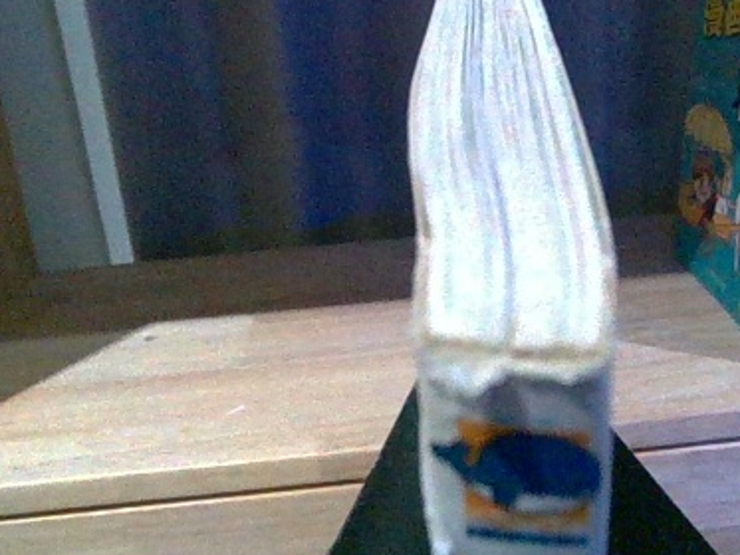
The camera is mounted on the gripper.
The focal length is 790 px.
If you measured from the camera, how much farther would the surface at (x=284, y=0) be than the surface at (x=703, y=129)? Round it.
Approximately 0.19 m
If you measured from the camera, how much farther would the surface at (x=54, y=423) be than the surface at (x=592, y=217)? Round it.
Approximately 0.38 m
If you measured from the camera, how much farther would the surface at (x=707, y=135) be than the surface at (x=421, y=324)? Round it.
Approximately 0.43 m
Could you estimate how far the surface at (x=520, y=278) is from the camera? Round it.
Approximately 0.07 m
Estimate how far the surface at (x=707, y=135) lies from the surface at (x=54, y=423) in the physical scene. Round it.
Approximately 0.43 m
